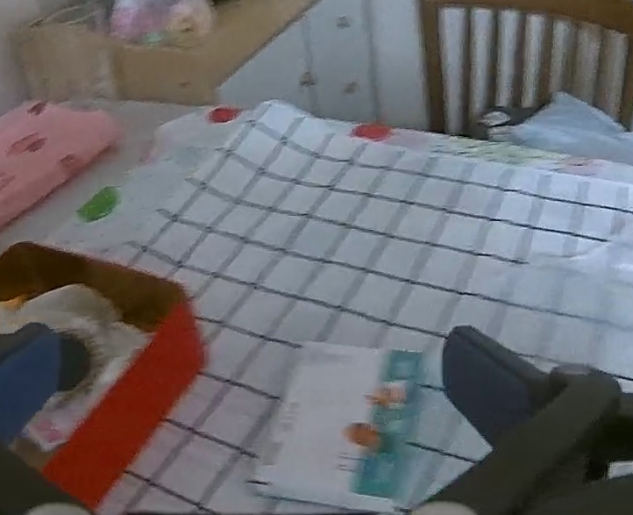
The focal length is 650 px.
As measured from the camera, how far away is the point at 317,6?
3.472ft

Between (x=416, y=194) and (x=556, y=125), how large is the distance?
0.545m

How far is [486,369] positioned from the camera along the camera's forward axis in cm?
11.6

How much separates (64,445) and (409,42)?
1.165m

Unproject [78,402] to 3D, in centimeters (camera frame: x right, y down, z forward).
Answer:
(-14.2, 9.1, 37.3)

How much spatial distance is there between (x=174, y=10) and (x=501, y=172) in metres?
0.556

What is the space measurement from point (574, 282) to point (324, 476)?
0.257 meters

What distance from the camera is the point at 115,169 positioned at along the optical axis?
708mm

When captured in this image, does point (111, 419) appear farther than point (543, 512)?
Yes

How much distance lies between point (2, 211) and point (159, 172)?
6.97 inches

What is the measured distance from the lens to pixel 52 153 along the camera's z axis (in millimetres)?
700

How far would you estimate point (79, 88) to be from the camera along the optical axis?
862 millimetres

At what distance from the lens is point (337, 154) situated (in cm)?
67.2

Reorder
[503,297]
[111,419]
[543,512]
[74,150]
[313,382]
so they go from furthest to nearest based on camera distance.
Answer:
[74,150] > [503,297] > [313,382] > [111,419] > [543,512]

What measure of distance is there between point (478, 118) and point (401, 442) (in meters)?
1.023

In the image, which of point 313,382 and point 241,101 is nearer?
point 313,382

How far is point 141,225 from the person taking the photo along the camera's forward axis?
61.3 centimetres

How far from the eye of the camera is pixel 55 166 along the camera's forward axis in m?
0.679

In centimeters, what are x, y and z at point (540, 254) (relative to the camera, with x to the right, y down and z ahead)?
(18.6, 0.1, 52.1)

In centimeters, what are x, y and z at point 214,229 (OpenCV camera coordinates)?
(-9.4, -2.5, 59.7)

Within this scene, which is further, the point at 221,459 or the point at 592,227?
the point at 592,227

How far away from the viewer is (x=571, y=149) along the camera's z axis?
0.997m

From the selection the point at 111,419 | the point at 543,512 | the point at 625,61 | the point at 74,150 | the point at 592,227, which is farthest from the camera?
the point at 625,61
